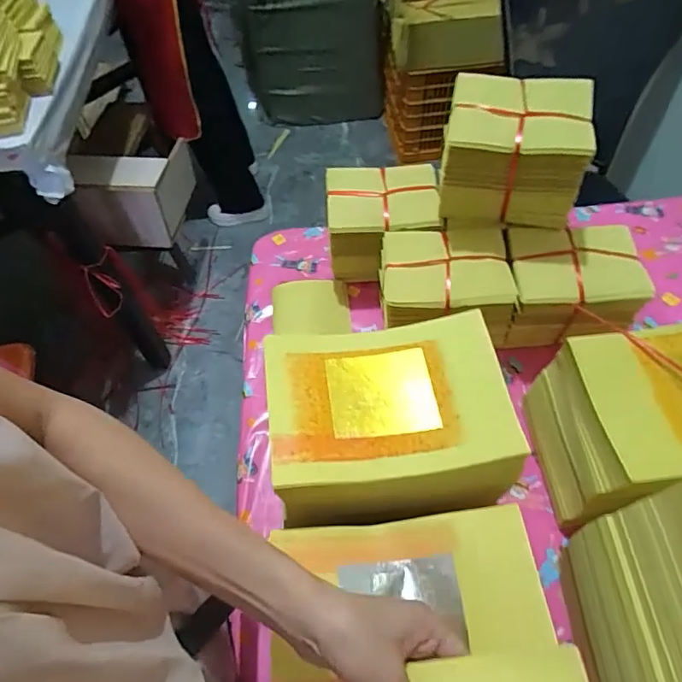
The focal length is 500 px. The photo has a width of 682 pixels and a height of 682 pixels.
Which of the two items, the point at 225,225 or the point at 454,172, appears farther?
the point at 225,225

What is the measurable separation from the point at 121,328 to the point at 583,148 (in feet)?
4.844

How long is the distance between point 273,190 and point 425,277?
1.590m

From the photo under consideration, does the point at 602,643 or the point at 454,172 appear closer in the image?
the point at 602,643

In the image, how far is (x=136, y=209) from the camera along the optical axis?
4.528 feet

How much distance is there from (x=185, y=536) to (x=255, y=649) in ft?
0.877

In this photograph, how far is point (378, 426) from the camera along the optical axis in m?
0.478

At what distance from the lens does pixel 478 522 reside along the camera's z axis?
0.453 m

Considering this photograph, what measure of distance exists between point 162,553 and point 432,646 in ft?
0.626

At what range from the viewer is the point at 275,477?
17.00 inches

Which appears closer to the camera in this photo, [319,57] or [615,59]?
[615,59]

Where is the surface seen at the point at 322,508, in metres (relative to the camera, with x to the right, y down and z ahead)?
(-0.017, 0.154, 0.459)

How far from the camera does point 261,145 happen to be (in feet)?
6.746

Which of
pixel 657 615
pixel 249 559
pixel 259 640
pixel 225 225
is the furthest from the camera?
pixel 225 225

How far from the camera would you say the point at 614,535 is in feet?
1.374

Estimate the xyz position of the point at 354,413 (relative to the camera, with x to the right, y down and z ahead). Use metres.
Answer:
(0.013, 0.070, 0.482)

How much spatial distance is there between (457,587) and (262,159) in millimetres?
1940

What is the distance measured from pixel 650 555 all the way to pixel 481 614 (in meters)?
0.141

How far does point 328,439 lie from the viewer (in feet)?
1.522

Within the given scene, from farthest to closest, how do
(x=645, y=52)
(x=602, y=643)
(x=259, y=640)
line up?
(x=645, y=52), (x=259, y=640), (x=602, y=643)

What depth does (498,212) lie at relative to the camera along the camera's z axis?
2.144 feet

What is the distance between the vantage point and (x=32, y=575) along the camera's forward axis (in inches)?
8.48

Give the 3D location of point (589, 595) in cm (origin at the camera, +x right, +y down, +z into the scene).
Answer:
(22.5, 23.1, 45.5)
